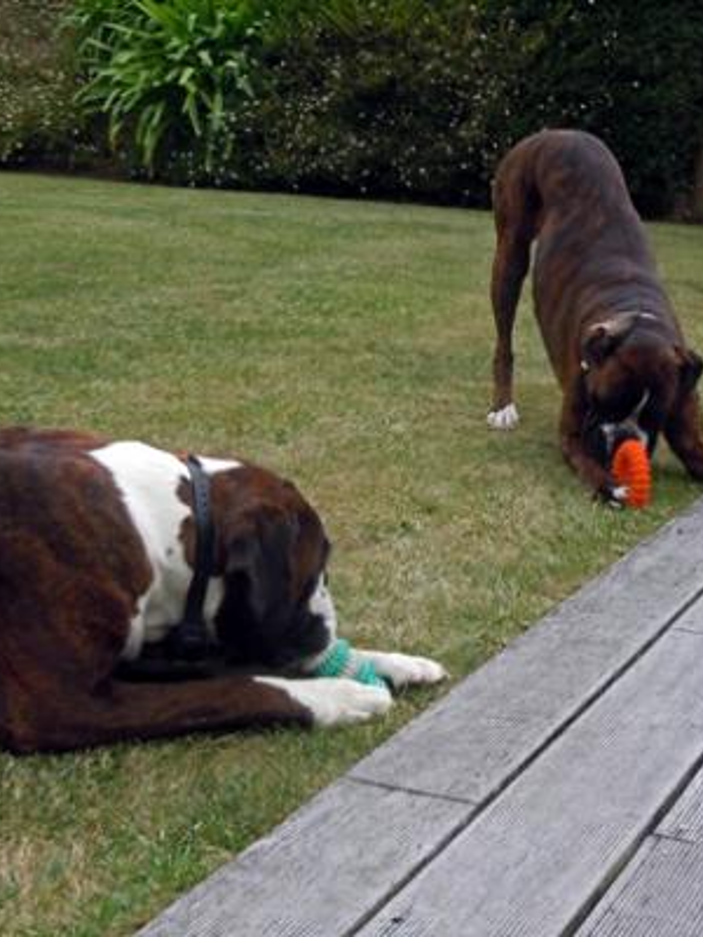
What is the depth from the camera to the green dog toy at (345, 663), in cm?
345.9
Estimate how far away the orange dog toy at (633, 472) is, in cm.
504.3
